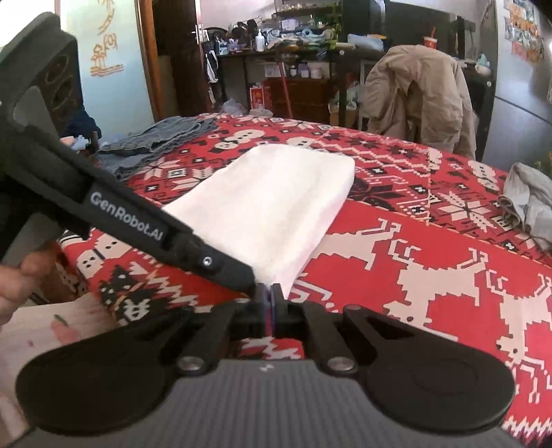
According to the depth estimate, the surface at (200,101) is two hundred twelve centimetres from the camera.
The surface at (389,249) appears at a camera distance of twenty-three centimetres.
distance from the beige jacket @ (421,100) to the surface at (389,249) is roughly ninety-nine centimetres
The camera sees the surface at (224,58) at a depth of two hundred one centimetres.
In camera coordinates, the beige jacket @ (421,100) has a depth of eighty-five centimetres.
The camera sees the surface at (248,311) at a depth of nine centimetres.
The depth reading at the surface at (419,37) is one hundred sixteen centimetres.
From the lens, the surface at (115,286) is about twenty-one centimetres away.
